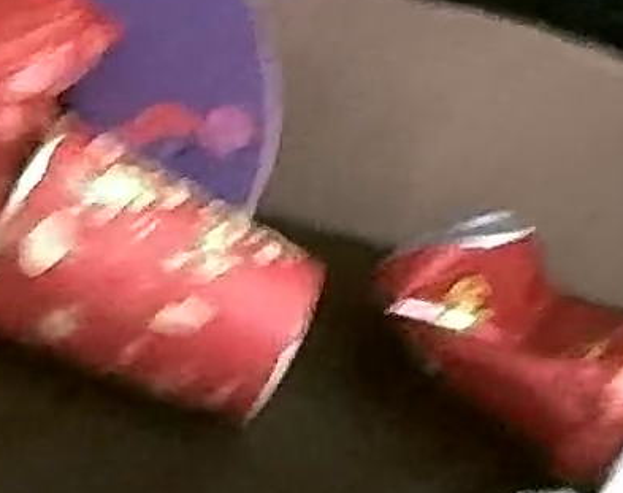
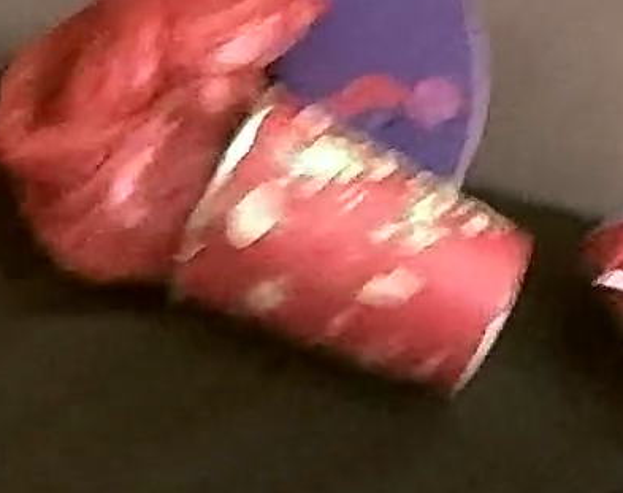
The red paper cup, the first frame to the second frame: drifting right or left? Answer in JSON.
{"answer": "right"}

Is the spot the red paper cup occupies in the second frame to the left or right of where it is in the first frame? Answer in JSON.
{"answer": "right"}

